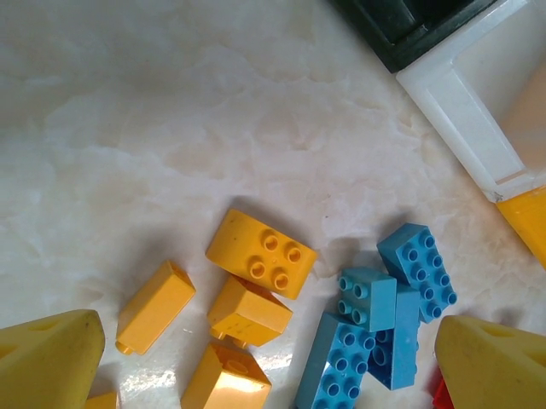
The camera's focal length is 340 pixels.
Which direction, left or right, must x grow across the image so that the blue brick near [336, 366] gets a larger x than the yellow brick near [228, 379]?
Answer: Right
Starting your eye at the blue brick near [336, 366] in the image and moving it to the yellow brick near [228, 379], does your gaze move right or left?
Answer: Left
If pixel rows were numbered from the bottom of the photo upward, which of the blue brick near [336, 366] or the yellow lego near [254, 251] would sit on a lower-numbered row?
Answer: The blue brick
